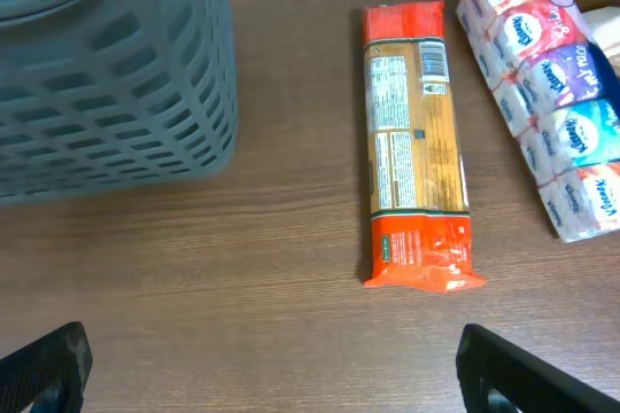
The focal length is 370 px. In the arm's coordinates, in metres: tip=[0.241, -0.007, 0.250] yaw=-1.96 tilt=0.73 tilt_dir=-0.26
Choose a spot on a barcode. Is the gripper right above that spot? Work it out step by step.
Barcode: pixel (434, 69)
Going straight down, the gripper lands at: (309, 325)
Gap right in the picture ~ 0.131 m
Gap up in the picture ~ 0.244 m
Picture right, in the arm's axes = (cos(yaw), sin(yaw)) = (cos(-1.96), sin(-1.96)) = (-0.379, -0.925)
Picture up, in the arm's axes = (-sin(yaw), cos(yaw)) = (0.925, -0.379)
Move = gap right * picture right + gap up * picture up = 0.131 * (-0.379, -0.925) + 0.244 * (0.925, -0.379) = (0.176, -0.214) m
New position = tip + move = (0.241, -0.007) + (0.176, -0.214) = (0.417, -0.221) m
Distance to move = sqrt(0.176**2 + (-0.214)**2) = 0.277 m
Lined up (within 0.02 m)? 0.277 >= 0.02, so no
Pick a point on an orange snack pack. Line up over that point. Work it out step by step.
Orange snack pack: pixel (421, 227)
Going straight down, the gripper lands at: (309, 325)
Gap right in the picture ~ 0.100 m
Gap up in the picture ~ 0.082 m
Picture right, in the arm's axes = (cos(yaw), sin(yaw)) = (cos(-1.96), sin(-1.96)) = (-0.379, -0.925)
Picture up, in the arm's axes = (-sin(yaw), cos(yaw)) = (0.925, -0.379)
Move = gap right * picture right + gap up * picture up = 0.100 * (-0.379, -0.925) + 0.082 * (0.925, -0.379) = (0.038, -0.124) m
New position = tip + move = (0.241, -0.007) + (0.038, -0.124) = (0.279, -0.131) m
Distance to move = sqrt(0.038**2 + (-0.124)**2) = 0.130 m
Lined up already (within 0.02 m)? 0.130 >= 0.02, so no
